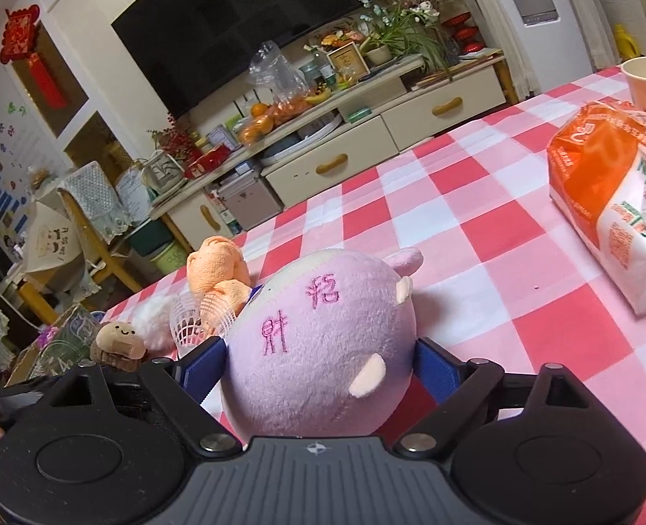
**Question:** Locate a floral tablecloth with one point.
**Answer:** I don't see a floral tablecloth.

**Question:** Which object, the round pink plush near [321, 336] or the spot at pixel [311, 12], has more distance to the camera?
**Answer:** The spot at pixel [311, 12] is further.

